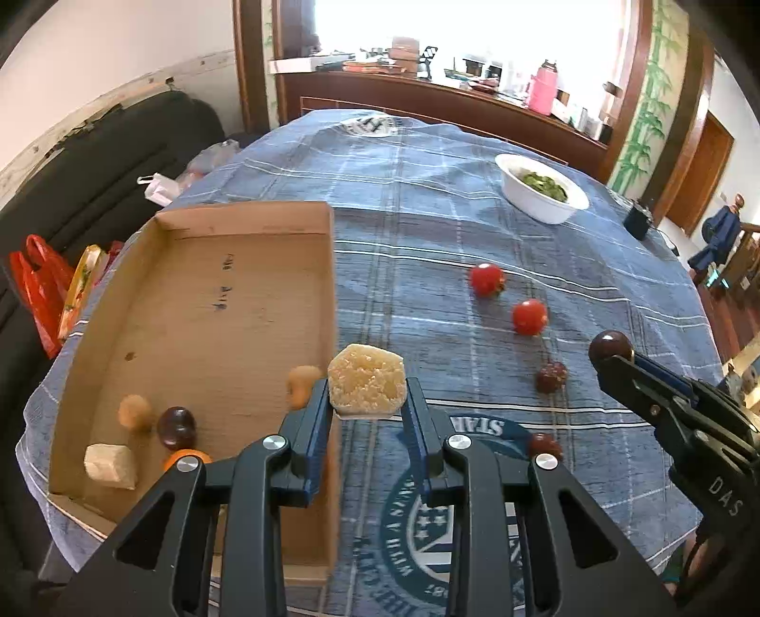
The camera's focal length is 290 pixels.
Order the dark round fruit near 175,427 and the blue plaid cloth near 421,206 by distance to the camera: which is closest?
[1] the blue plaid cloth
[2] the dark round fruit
2
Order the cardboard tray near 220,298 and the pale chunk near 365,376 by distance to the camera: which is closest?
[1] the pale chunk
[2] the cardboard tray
1
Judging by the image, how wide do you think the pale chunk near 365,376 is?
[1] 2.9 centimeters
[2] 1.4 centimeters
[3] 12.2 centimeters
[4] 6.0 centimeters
1
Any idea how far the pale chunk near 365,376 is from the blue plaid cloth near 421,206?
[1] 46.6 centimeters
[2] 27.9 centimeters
2
